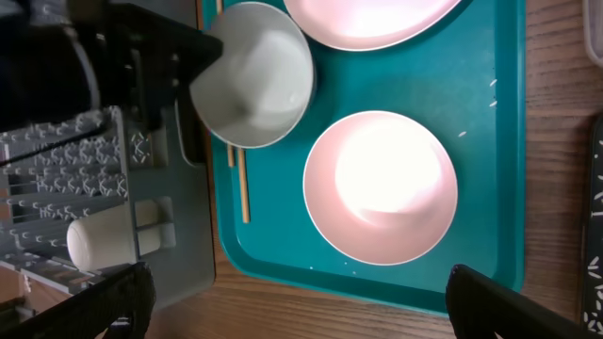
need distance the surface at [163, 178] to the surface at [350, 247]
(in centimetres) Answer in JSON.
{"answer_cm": 22.3}
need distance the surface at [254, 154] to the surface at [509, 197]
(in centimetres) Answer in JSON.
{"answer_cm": 24.5}
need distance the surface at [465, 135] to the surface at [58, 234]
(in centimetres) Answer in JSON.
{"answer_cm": 55.7}
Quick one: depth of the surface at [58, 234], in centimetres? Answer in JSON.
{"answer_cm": 45.9}
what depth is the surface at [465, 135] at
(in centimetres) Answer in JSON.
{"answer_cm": 24.1}
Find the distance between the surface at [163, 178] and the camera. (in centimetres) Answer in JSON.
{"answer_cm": 34.5}
